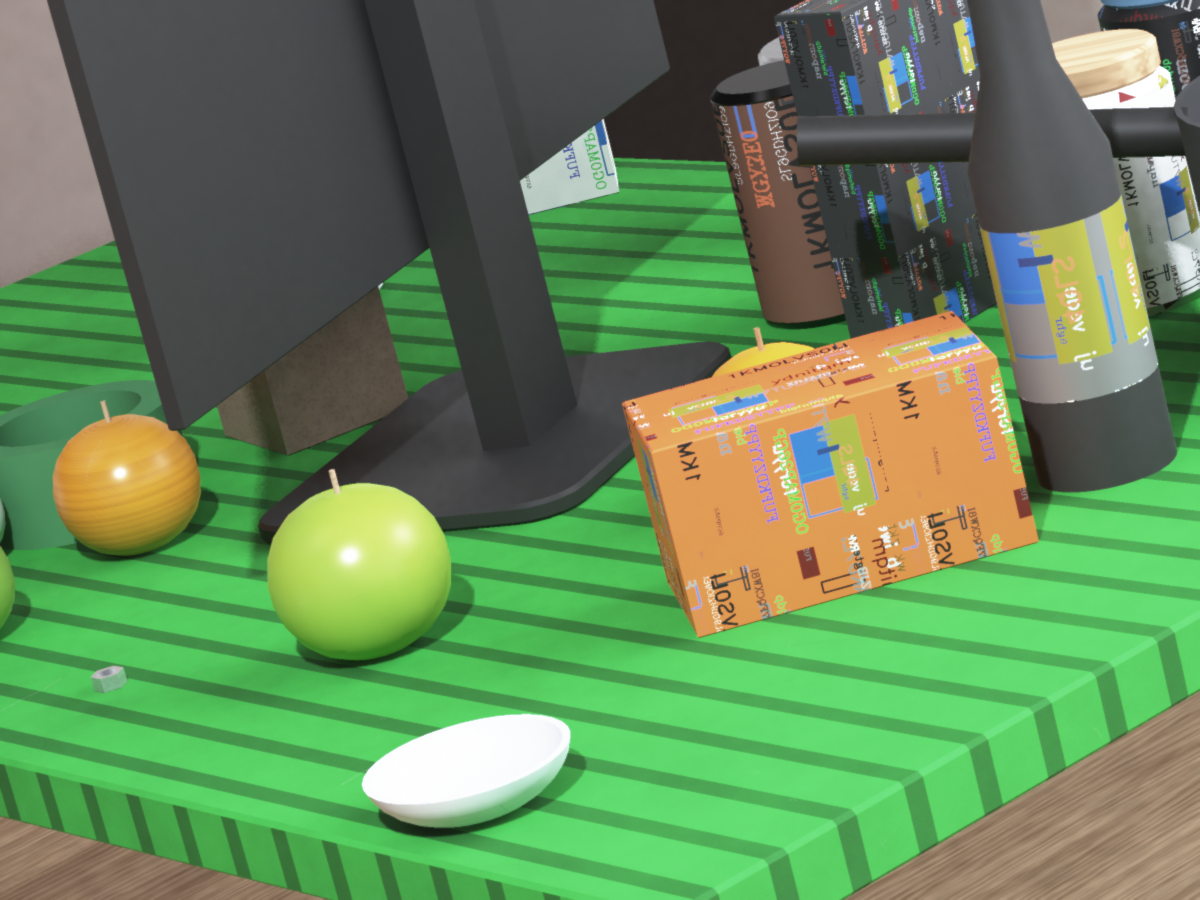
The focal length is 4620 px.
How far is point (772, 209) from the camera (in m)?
2.251
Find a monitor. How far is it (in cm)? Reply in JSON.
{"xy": [349, 184], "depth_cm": 208.4}
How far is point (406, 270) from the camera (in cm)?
258.5
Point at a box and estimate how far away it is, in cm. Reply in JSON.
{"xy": [830, 472], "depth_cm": 186.3}
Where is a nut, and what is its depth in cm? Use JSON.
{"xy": [108, 679], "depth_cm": 199.3}
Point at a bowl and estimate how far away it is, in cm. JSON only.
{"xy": [469, 770], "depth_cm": 177.6}
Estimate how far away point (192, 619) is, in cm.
206.5
